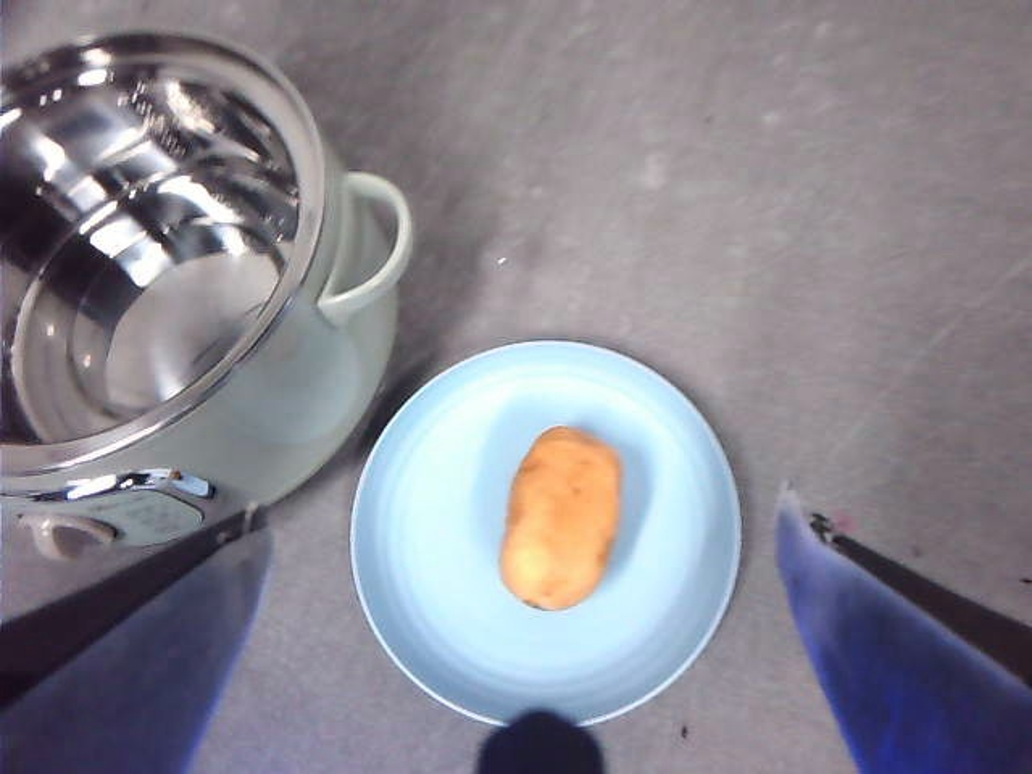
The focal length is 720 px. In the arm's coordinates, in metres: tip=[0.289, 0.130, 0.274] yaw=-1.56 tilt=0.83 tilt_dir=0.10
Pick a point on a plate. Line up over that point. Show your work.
Plate: at (436, 532)
Spot straight below the gripper: (568, 661)
Error right in the image ≈ -0.071 m
Error up in the image ≈ 0.065 m
Image right, in the arm's axes = (cos(yaw), sin(yaw)) = (cos(-1.56), sin(-1.56)) = (0.011, -1.000)
Image up, in the arm's axes = (-sin(yaw), cos(yaw)) = (1.000, 0.011)
Move = error right × image right + error up × image up = -0.071 × (0.011, -1.000) + 0.065 × (1.000, 0.011) = (0.064, 0.072) m
Goal = tip + move = (0.289, 0.130) + (0.064, 0.072) = (0.353, 0.202) m
Length of the move = √(0.064² + 0.072²) = 0.096 m
Lined up to begin with (within 0.02 m)? 0.096 ≥ 0.02, so no
